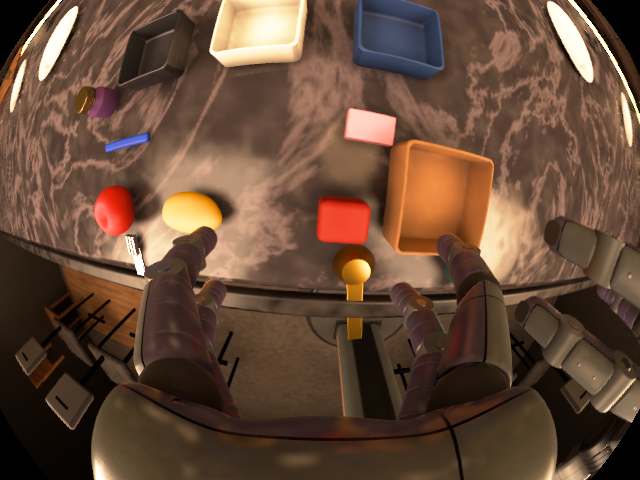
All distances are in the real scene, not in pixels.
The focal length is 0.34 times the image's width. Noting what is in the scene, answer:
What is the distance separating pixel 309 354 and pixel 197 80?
1.759 m

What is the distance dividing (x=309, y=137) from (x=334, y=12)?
18.8cm

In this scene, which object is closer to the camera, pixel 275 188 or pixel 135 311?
pixel 275 188

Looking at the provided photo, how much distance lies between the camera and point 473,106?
208 mm

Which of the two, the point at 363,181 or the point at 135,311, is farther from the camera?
the point at 135,311

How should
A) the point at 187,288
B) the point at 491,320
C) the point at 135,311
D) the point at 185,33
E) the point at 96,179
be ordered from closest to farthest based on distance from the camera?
the point at 491,320, the point at 187,288, the point at 185,33, the point at 96,179, the point at 135,311

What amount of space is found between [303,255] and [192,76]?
29.1cm

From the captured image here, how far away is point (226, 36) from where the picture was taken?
0.166 m

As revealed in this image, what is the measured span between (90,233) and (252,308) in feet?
1.274

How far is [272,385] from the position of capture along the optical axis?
1.731 metres

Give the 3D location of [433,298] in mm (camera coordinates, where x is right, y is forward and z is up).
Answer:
(177, 299, -91)

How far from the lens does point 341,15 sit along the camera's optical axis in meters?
0.171

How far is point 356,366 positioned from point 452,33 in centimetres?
107.4

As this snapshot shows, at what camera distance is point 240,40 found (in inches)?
7.07

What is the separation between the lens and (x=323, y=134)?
23.0 centimetres

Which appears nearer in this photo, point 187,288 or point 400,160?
point 187,288

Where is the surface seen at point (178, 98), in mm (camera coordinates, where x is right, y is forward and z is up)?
(-190, 205, 190)

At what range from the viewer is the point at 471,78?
0.193 meters

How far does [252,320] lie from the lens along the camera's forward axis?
1.442m

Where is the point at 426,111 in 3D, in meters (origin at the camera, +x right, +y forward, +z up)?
(0.133, 0.217, 0.160)

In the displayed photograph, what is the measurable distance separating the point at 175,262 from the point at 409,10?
1.135ft

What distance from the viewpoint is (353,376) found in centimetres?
77.7

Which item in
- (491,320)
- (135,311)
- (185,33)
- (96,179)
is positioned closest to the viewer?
(491,320)
